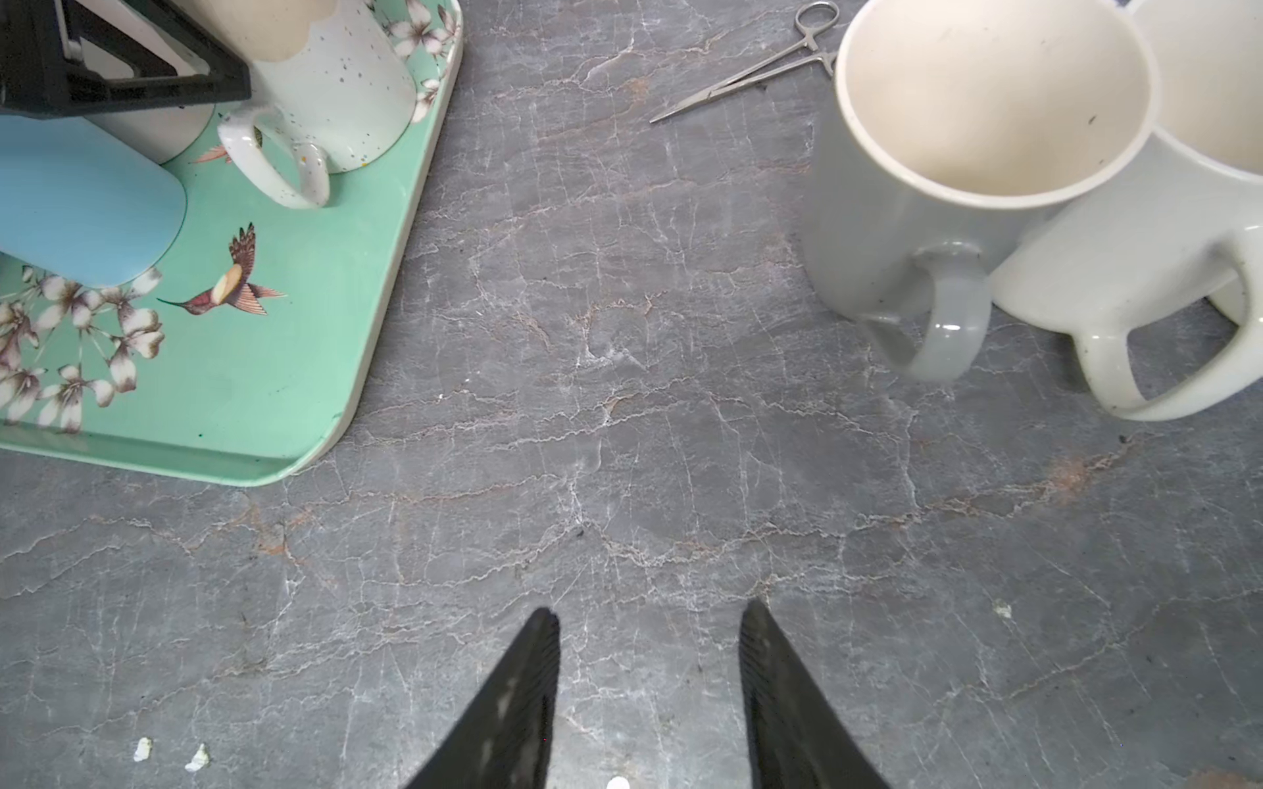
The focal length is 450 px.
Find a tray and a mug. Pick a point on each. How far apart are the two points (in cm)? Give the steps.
Tray: at (138, 382), depth ≈ 25.2 cm
Mug: at (993, 102), depth ≈ 15.8 cm
Difference across the image ≈ 42.1 cm
Depth difference = 25.2 − 15.8 = 9.4 cm
Straight-line distance = √(difference across the image² + depth difference²) = √(42.1² + 9.4²) = 43.1 cm
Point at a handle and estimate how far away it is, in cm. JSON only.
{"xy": [239, 141], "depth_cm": 21.9}
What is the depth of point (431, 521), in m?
0.213
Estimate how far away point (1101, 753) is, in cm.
15.9
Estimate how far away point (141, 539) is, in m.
0.230
